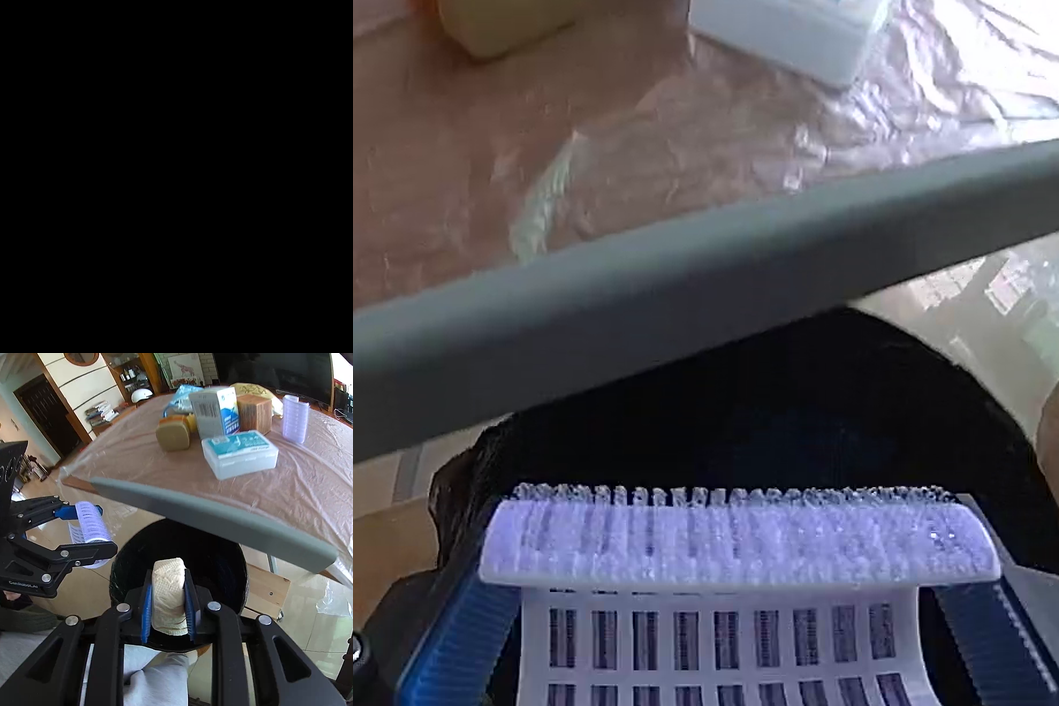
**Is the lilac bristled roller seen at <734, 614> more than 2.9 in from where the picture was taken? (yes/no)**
Yes

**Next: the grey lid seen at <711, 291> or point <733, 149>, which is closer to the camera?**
The grey lid seen at <711, 291>

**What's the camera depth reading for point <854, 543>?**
Approximately 3.6 in

